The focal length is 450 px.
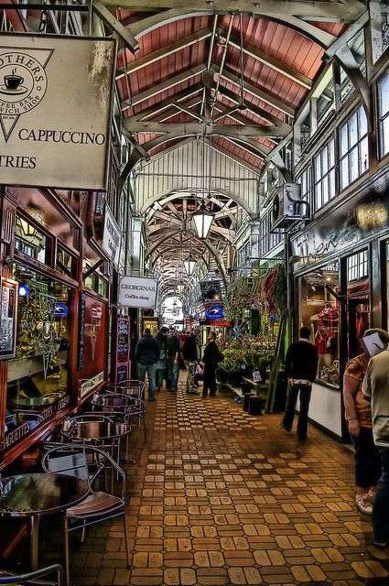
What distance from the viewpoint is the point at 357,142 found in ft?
22.4

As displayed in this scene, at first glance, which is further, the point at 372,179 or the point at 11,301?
the point at 372,179

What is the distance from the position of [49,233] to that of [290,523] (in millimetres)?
3665

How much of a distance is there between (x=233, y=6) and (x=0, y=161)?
15.7ft

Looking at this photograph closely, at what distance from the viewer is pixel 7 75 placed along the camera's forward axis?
2.83 m

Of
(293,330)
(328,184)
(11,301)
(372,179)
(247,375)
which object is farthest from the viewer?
(247,375)

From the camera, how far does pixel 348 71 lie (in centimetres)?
633

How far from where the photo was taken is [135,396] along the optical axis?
7.82m

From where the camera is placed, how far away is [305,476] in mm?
5324

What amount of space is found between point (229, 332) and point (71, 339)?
13.9 meters

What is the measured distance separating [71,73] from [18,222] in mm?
1406

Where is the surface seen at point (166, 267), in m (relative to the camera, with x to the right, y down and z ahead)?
(-2.35, -2.09, 37.28)

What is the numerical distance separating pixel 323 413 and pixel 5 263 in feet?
20.3

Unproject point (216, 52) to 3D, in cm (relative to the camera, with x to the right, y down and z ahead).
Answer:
(47, -515, 964)

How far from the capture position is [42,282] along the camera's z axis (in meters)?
5.07

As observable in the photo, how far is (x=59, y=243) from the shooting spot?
17.1 feet

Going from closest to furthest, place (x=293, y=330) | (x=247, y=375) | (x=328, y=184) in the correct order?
(x=328, y=184), (x=293, y=330), (x=247, y=375)

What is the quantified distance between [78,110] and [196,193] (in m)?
12.5

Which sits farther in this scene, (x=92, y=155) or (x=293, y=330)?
(x=293, y=330)

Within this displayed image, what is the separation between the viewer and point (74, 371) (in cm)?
599

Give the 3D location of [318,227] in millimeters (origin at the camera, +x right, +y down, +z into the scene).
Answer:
(2287, -1211, 8328)

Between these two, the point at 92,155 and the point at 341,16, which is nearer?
the point at 92,155

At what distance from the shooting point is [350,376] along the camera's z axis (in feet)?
14.4
